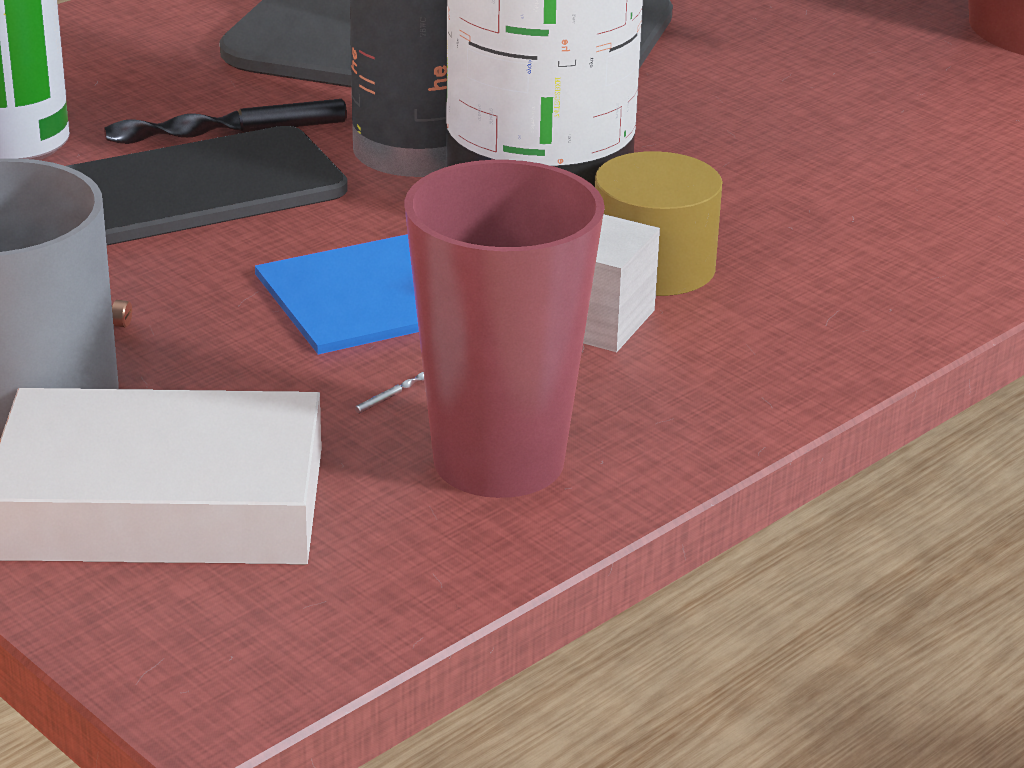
camera to the spot at pixel [459, 428] distance pls
A rough figure will do.

I'd say 82 cm.

Report the depth value at the cylinder at [670, 208]. A rough figure will do.

That's 94 cm.

Is the tile at [346, 293] nearer to the point the photo was taken from than the box at [159, 476]?

no

